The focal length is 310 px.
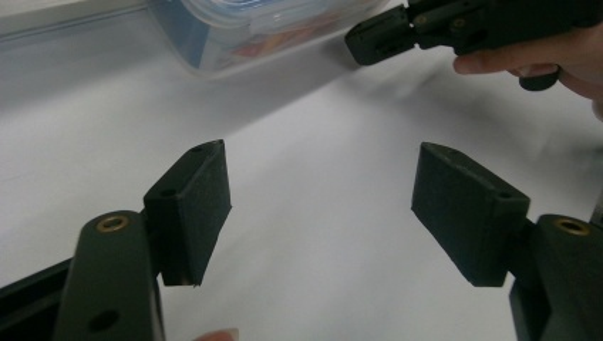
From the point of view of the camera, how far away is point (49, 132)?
0.487ft

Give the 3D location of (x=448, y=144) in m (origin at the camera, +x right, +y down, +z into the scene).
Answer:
(0.107, -0.019, 0.223)

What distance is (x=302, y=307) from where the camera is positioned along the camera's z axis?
0.468ft

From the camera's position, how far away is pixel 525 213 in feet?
0.239

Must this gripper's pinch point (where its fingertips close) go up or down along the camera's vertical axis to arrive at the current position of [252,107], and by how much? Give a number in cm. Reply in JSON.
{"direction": "up", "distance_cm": 3.4}

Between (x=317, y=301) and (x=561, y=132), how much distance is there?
274 millimetres

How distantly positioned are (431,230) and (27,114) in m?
0.188

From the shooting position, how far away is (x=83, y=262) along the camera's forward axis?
0.062 m

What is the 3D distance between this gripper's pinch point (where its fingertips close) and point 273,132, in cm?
8.2

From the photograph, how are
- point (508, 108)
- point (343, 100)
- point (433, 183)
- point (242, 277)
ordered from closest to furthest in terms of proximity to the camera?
1. point (433, 183)
2. point (242, 277)
3. point (343, 100)
4. point (508, 108)

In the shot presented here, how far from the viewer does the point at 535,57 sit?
6.76 inches

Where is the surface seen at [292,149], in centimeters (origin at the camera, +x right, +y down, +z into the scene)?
(-0.6, -1.2, 18.3)

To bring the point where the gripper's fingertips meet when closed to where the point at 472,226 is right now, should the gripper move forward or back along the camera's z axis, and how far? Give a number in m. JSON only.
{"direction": "back", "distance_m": 0.029}

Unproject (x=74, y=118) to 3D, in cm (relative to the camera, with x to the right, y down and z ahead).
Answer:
(-11.5, -2.6, 15.5)

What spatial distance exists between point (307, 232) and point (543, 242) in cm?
10.9

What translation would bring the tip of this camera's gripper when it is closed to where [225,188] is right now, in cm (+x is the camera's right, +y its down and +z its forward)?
(-3.2, 1.1, 0.2)

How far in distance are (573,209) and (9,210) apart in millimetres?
343

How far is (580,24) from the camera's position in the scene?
15.2 centimetres

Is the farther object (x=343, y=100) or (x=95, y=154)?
(x=343, y=100)

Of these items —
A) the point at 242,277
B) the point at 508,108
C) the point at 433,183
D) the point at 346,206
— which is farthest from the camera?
the point at 508,108

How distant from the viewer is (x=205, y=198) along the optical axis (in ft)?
0.292

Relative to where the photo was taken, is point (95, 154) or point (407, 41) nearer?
point (95, 154)

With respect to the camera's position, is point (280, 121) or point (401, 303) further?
point (280, 121)

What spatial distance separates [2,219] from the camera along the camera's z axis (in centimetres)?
12.6

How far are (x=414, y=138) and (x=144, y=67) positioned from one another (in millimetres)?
179

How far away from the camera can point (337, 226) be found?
0.167 metres

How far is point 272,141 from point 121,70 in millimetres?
95
